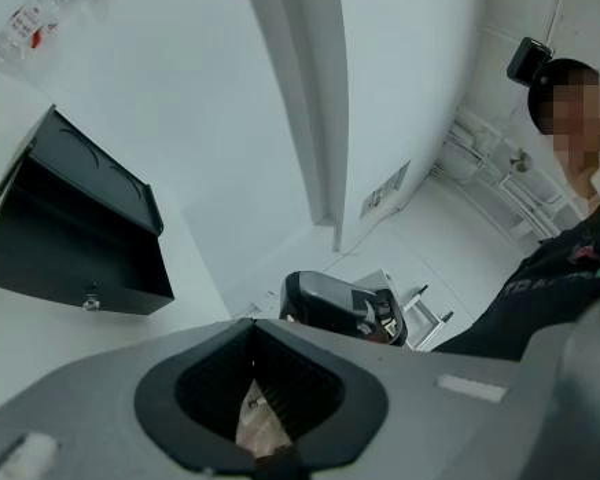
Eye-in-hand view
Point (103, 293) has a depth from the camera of 15.2 cm.
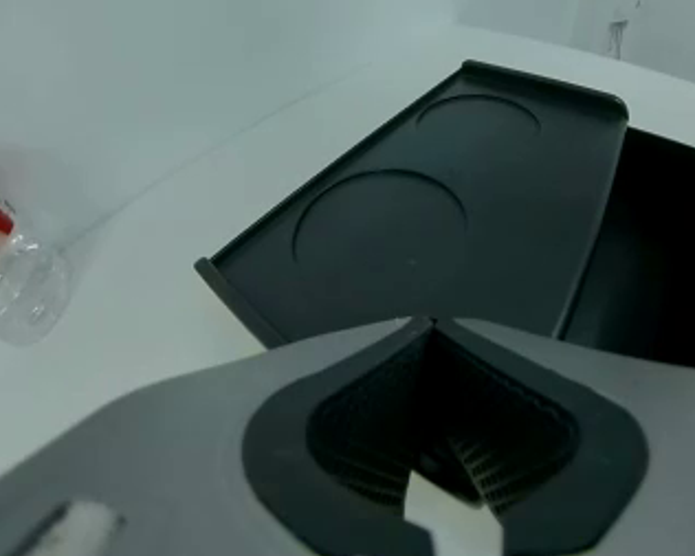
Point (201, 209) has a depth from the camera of 29.8 cm.
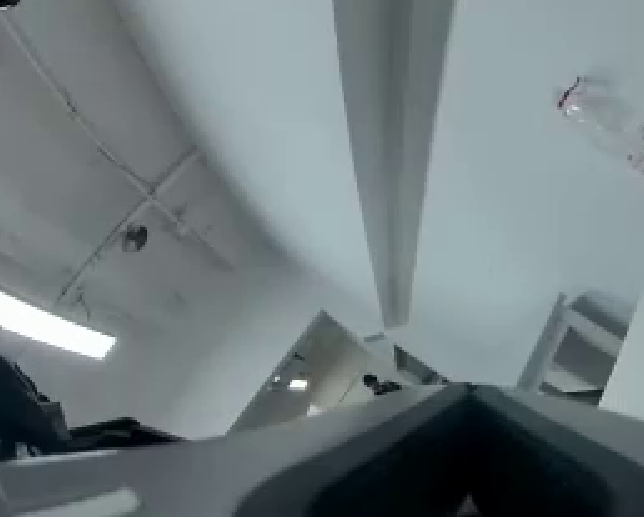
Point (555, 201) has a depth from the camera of 75.9 cm.
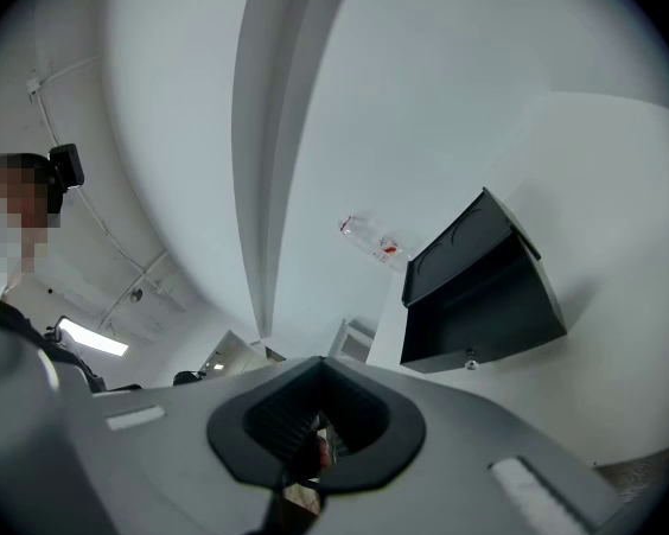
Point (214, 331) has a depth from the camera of 237.2 cm.
